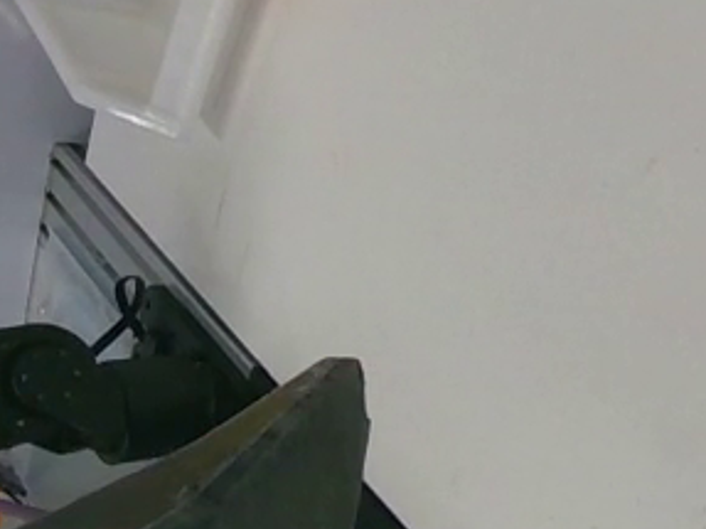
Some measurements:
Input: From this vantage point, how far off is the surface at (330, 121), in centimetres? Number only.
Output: 59.8
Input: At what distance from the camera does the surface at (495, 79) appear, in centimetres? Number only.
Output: 48.6
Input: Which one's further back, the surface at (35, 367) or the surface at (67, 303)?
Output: surface at (67, 303)
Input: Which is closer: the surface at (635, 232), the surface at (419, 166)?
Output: surface at (635, 232)
